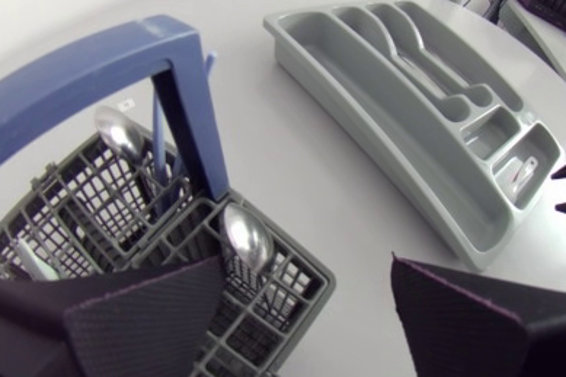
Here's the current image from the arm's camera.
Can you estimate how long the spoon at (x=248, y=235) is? 2.9 cm
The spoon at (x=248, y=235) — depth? 13.0 cm
